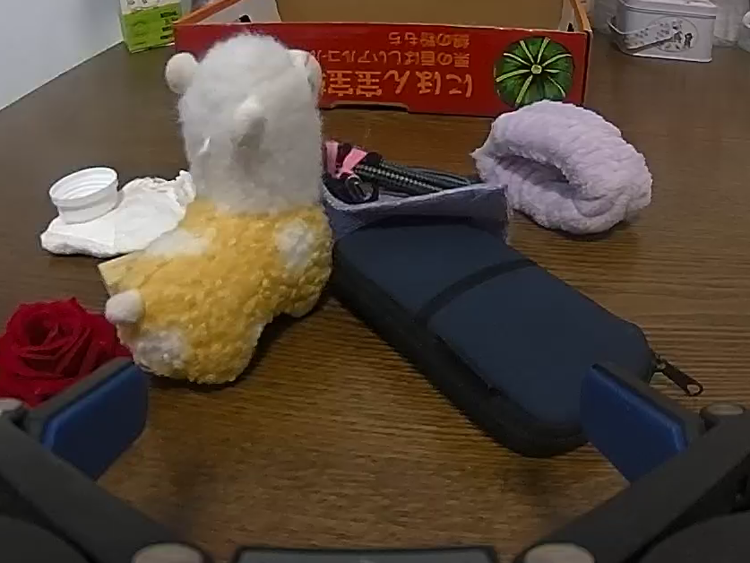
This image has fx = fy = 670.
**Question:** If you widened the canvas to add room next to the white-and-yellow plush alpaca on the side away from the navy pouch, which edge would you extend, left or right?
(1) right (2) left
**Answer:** (2) left

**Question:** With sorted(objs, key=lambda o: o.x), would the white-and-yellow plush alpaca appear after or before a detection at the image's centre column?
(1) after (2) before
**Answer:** (2) before

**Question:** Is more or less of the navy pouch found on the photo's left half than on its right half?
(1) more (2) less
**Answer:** (2) less

